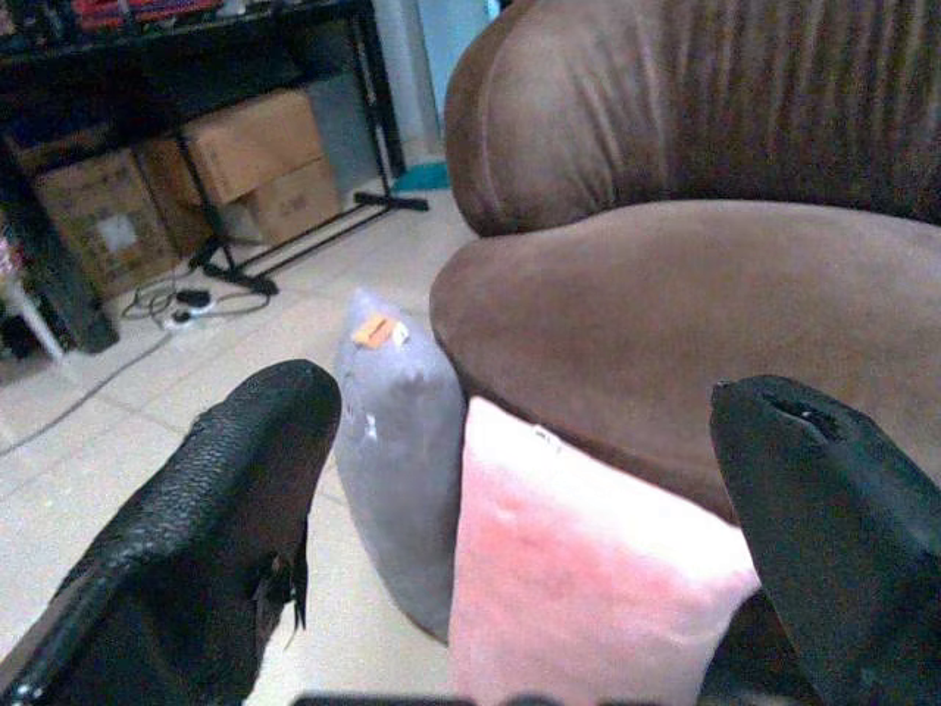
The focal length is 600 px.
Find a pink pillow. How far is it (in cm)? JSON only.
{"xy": [599, 589], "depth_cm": 45.2}
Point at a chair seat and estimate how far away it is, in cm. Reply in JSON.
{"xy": [603, 324], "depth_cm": 58.9}
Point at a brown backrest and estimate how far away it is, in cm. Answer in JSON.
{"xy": [593, 106], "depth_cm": 83.2}
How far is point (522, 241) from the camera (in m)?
0.790
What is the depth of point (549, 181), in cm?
83.5
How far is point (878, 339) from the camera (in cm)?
50.1
